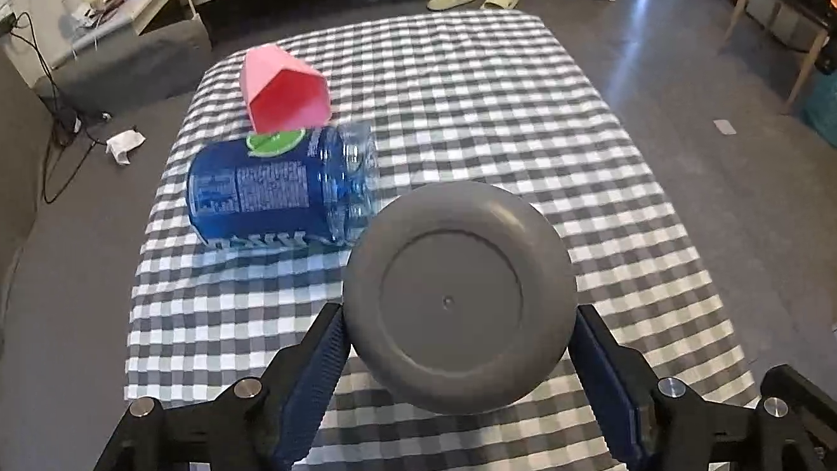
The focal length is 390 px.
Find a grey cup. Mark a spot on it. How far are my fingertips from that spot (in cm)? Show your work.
Where the fingertips would meet: at (458, 313), depth ≈ 13.1 cm
Grey cup: at (461, 296), depth ≈ 9.8 cm
Ahead = object depth - fingertip depth = 9.8 - 13.1 = -3.3 cm
Right of the fingertips ≈ 0.1 cm
Down from the fingertips ≈ -1.3 cm
Distance = sqrt(ahead^2 + right^2 + down^2) = sqrt((-3.3)^2 + 0.1^2 + (-1.3)^2) = 3.5 cm
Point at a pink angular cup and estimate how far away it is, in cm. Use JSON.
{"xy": [286, 96], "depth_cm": 25.0}
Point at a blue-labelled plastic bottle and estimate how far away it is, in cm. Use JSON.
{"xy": [283, 188], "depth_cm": 18.5}
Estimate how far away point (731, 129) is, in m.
1.07
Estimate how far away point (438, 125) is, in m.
0.30
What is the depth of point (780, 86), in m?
1.27
